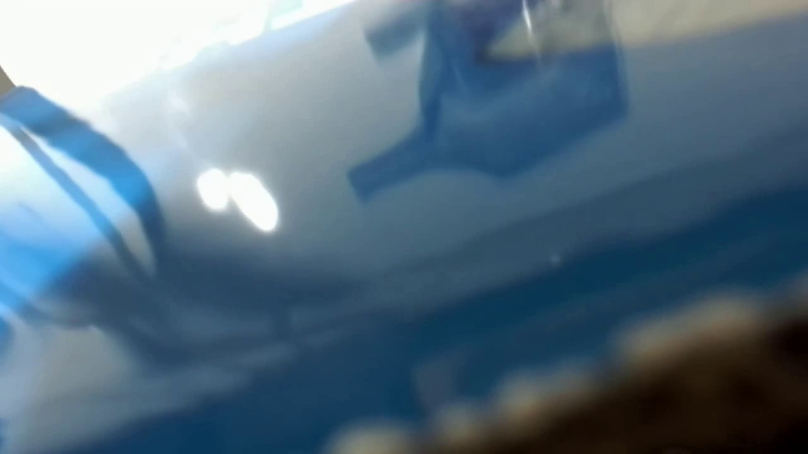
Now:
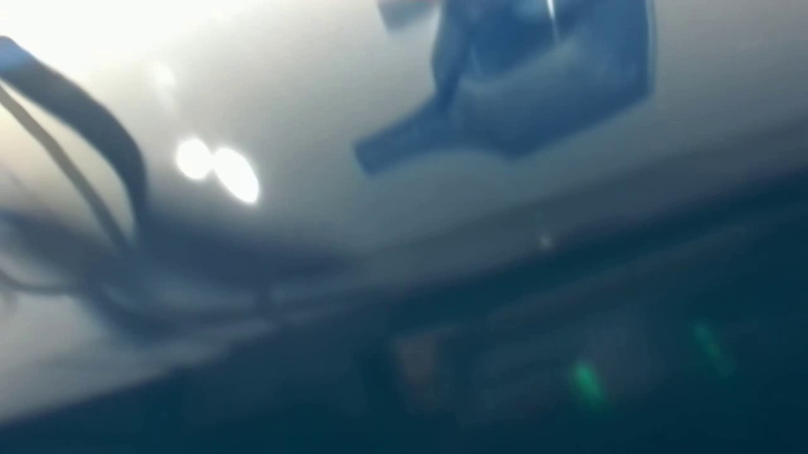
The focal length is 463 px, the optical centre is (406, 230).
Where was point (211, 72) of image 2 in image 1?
[216, 109]
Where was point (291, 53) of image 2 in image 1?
[290, 86]
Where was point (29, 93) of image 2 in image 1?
[51, 139]
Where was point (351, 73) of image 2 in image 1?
[346, 101]
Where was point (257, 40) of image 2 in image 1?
[257, 77]
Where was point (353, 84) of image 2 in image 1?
[349, 111]
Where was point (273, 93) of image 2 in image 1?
[274, 124]
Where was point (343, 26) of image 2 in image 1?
[336, 59]
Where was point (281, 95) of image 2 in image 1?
[283, 125]
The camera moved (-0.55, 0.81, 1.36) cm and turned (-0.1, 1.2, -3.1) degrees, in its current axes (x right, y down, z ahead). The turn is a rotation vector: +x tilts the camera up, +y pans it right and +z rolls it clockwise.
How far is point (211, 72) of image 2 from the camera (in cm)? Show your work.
In image 1: (216, 109)
Lens distortion: small
Without the rotation = (216, 109) rotated by (0.1, -1.2, 3.1) degrees = (211, 97)
Disparity in y = 97 − 72 = 25 px
Pixels from centre = 97 − 230 = -133 px
Depth = (focal length × move down − pixels from centre × move ahead) ÷ disparity = (463 × 0.81 − (-133) × 1.36) ÷ 25 = (375.03 − (-180.88)) ÷ 25 = 555.91 ÷ 25 = 22.2 cm
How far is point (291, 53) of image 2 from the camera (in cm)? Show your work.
In image 1: (290, 86)
Lens distortion: small
Without the rotation = (290, 86) rotated by (0.1, -1.2, 3.1) degrees = (288, 78)
Disparity in y = 78 − 53 = 25 px
Pixels from centre = 78 − 230 = -152 px
Depth = (focal length × move down − pixels from centre × move ahead) ÷ disparity = (463 × 0.81 − (-152) × 1.36) ÷ 25 = (375.03 − (-206.72)) ÷ 25 = 581.75 ÷ 25 = 23.3 cm
